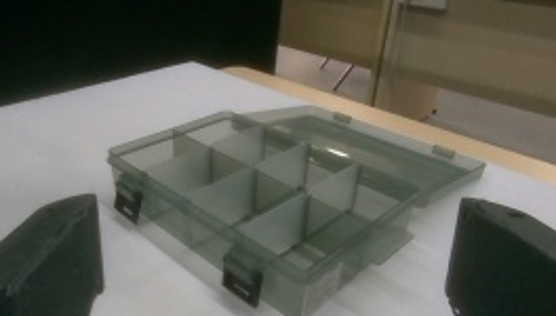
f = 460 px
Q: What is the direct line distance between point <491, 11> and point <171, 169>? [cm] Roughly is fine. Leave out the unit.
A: 106
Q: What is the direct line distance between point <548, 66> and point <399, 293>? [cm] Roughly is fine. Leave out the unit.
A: 101
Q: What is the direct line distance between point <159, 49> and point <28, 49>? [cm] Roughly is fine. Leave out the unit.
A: 24
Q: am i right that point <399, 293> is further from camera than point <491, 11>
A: no
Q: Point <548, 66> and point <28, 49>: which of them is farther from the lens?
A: point <548, 66>
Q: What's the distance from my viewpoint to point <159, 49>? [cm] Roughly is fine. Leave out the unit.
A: 81
